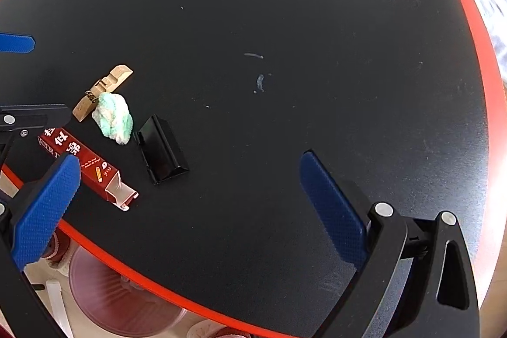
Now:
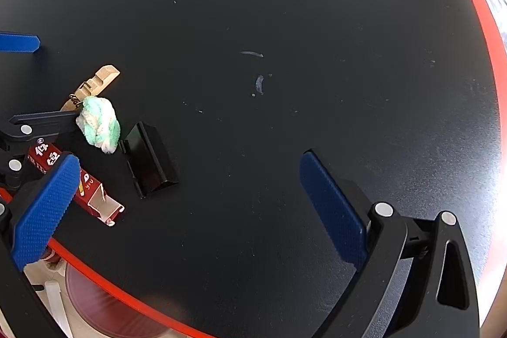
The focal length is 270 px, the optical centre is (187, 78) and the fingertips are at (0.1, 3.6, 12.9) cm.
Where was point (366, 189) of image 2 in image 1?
[362, 186]
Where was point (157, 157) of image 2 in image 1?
[170, 147]
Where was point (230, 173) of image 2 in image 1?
[236, 162]
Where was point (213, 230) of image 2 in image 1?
[221, 214]
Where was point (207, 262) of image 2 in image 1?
[217, 244]
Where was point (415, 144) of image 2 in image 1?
[403, 137]
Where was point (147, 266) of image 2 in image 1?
[160, 248]
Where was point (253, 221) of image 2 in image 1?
[258, 206]
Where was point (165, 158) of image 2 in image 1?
[176, 149]
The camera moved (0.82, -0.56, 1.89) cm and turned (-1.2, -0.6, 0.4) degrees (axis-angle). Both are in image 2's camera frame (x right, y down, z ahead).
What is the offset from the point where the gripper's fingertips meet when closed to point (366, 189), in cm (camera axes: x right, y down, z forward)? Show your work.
Match in image 1: (362, 186)
Lens distortion: too large to triangulate
Depth by eye ~ 12.8 cm
Right of the camera ~ 10.9 cm
Down from the camera ~ 6.8 cm
From the fingertips = (right, down, depth) - fingertips = (10.9, 6.8, 12.8) - (0.1, 3.6, 12.9) = (10.8, 3.2, -0.1) cm
Would the fingertips close on that exact spot? no
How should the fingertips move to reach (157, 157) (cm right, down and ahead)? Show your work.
Match in image 1: (170, 147)
Lens distortion: too large to triangulate
Depth by eye ~ 14.5 cm
Right of the camera ~ -1.7 cm
Down from the camera ~ 4.4 cm
From the fingertips = (right, down, depth) - fingertips = (-1.7, 4.4, 14.5) - (0.1, 3.6, 12.9) = (-1.8, 0.8, 1.6) cm
Would the fingertips close on that exact spot? maybe
